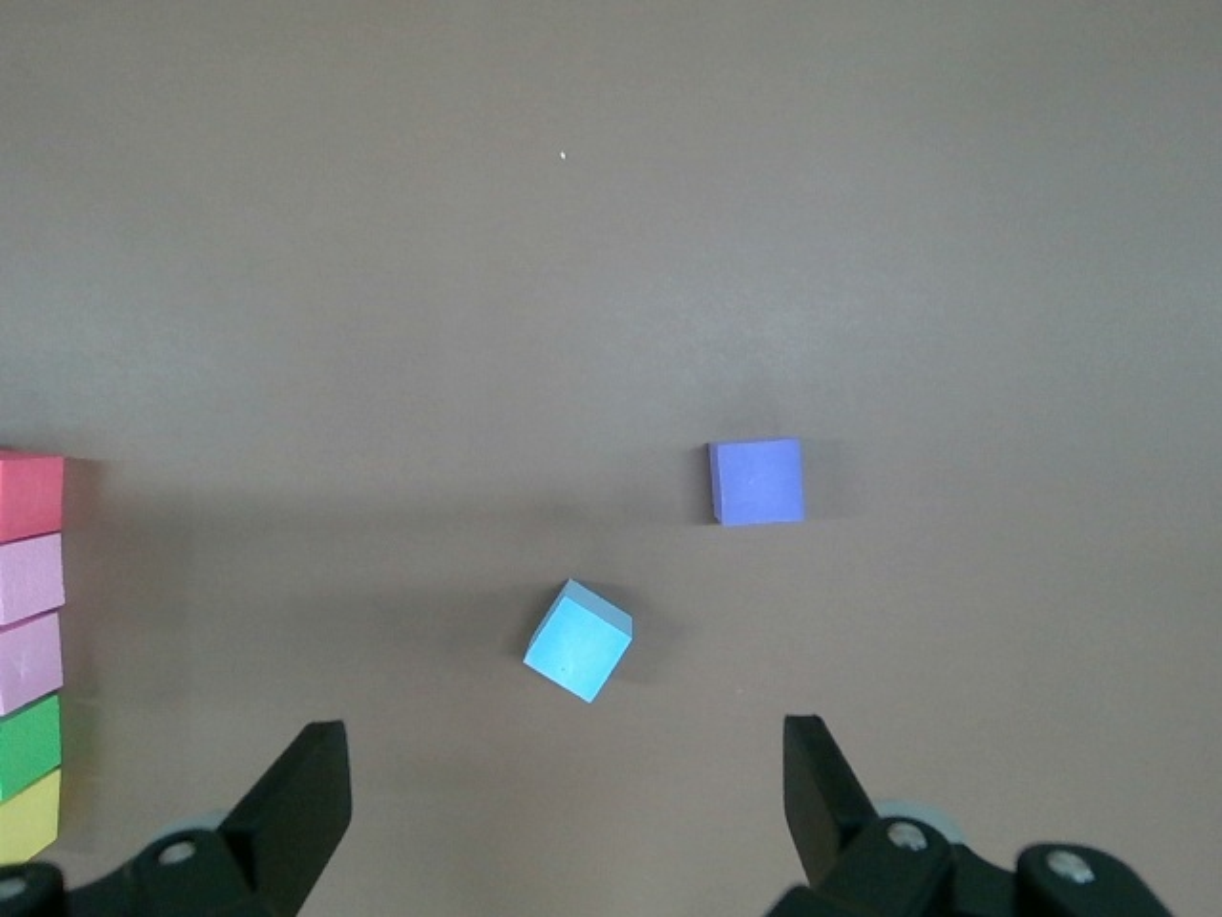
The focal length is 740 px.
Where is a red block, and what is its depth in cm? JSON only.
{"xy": [31, 478], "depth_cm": 57.2}
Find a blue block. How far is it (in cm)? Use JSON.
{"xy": [583, 635], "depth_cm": 54.4}
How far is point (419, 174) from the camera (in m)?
0.58
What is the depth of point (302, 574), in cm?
60.3
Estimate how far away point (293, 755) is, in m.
0.13
